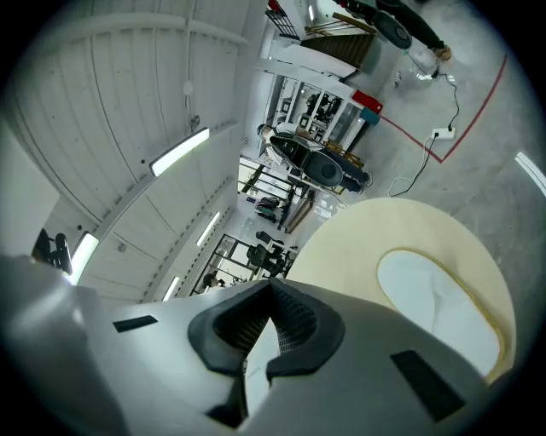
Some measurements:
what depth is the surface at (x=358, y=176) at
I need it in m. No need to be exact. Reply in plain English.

I'd estimate 1.4 m.

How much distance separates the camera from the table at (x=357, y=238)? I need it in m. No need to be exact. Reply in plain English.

Looks like 0.3 m.

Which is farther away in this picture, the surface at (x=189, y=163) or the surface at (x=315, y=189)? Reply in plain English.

the surface at (x=315, y=189)

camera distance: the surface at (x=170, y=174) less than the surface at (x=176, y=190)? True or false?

true

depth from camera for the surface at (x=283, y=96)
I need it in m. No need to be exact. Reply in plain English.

Somewhere near 1.9 m.

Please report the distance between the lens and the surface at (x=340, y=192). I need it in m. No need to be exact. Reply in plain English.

I'd say 2.0 m.

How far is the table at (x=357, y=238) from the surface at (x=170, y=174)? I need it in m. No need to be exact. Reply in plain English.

About 2.6 m.

